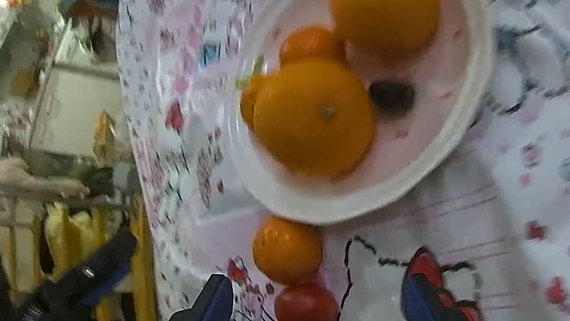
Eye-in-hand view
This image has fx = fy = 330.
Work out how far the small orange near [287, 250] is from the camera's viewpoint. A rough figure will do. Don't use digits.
eighteen centimetres
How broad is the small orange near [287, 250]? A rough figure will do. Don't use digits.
four centimetres
